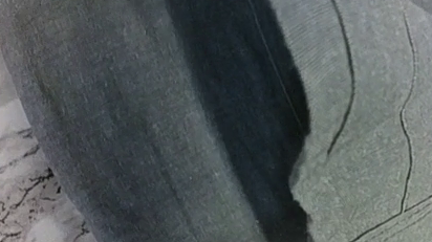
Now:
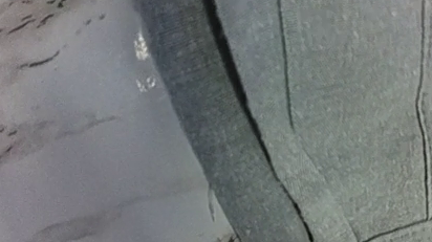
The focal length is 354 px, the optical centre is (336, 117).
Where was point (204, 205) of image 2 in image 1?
out of view
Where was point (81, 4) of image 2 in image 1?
out of view
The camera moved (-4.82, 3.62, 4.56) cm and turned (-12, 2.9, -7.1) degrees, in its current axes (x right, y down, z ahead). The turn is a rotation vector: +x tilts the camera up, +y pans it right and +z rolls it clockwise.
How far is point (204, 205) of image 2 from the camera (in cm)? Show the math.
Same point in image 1: out of view, so can't triangulate
Depth by eye ≈ 7.4 cm
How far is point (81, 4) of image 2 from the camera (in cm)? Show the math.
Same point in image 1: out of view, so can't triangulate
Depth by eye ≈ 4.6 cm
